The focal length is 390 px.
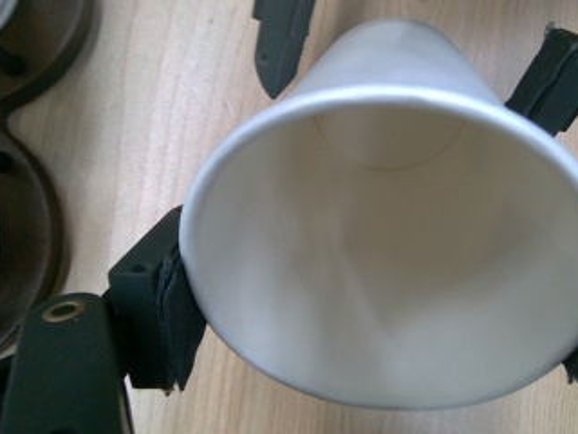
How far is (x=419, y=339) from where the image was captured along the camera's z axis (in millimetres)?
88

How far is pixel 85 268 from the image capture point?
165 millimetres

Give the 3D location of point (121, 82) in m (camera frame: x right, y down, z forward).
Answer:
(-0.071, -0.057, 0.173)

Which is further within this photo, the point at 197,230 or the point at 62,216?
the point at 62,216

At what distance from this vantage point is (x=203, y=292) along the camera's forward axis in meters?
0.076

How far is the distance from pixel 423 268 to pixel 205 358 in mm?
106

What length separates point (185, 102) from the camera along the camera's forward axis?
17.4 centimetres

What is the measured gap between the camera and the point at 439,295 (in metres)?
0.092

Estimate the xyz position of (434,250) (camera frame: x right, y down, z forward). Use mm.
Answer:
(39, 9, 101)

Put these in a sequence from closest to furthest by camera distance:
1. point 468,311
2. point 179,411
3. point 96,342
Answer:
point 96,342
point 468,311
point 179,411

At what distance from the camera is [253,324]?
8.5 cm

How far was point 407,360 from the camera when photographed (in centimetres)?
8.6

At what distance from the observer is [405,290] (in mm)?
97

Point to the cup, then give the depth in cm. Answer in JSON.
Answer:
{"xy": [391, 272], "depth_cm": 10.2}

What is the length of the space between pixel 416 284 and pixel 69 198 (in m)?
0.143

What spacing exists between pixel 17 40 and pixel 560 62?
18.8cm

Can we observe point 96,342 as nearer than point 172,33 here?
Yes

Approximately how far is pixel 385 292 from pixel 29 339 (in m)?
0.073
